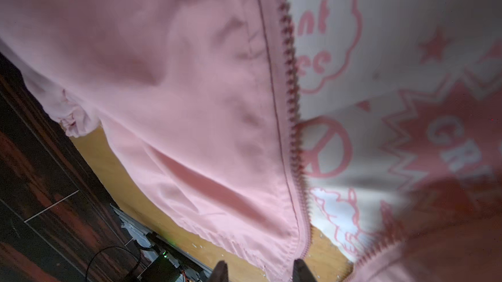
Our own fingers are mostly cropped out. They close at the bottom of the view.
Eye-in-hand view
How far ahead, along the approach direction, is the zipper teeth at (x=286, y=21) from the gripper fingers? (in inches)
Approximately 0.9 inches
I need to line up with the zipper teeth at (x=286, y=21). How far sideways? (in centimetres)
1.2 centimetres to the right
